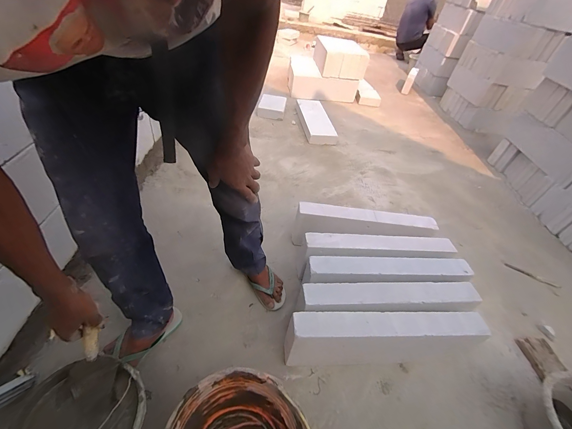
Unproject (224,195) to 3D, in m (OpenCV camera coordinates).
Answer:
(-0.151, -0.047, 0.672)

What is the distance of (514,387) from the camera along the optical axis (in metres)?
0.855

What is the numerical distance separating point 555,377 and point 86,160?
1.265 meters

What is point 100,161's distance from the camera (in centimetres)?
47.4

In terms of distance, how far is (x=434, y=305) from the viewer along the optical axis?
0.829 meters

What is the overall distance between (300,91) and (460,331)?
6.604 feet

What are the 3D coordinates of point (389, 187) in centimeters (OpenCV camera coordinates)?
(61.6, -15.8, 161.3)

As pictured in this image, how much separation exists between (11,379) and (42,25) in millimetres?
904

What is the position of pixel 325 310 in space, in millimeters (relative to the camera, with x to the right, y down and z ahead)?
(115, 277, 784)

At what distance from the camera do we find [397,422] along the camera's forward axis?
0.775m

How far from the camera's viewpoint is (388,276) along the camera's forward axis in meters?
0.903

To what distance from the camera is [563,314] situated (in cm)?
108.0

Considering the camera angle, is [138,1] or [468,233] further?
[468,233]

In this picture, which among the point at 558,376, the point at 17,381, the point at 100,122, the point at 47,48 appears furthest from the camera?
the point at 558,376

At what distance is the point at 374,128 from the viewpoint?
205.0cm

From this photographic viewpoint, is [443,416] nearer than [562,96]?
Yes

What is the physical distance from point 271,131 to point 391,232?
114.3cm

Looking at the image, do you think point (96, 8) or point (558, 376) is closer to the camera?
point (96, 8)

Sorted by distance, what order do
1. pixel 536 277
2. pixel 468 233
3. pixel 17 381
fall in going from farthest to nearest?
pixel 468 233
pixel 536 277
pixel 17 381

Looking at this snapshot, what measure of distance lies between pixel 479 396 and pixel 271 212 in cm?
99.7

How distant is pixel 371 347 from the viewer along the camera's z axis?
2.979 feet

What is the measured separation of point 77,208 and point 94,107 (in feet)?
0.590

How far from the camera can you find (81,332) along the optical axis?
21.71 inches
